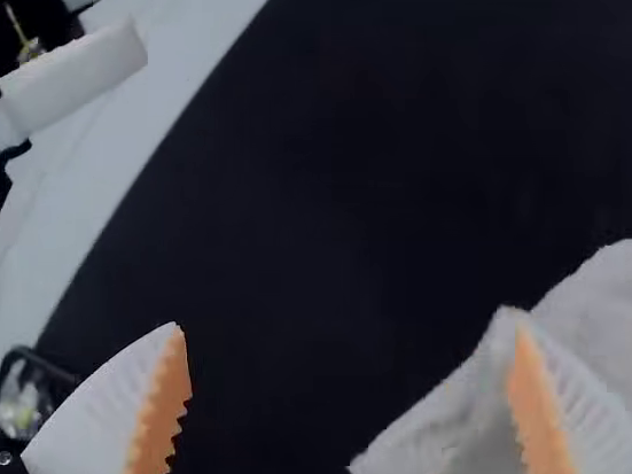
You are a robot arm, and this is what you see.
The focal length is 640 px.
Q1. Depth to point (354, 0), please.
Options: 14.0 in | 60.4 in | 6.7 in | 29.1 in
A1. 14.0 in

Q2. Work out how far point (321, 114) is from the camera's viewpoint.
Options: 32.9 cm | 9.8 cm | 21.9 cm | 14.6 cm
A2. 32.9 cm

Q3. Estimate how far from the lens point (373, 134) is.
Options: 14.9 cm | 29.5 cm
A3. 29.5 cm

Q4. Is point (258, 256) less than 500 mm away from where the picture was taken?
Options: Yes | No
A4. Yes

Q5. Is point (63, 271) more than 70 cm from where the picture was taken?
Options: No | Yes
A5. No

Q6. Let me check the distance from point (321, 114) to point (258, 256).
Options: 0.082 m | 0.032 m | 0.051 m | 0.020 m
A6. 0.082 m

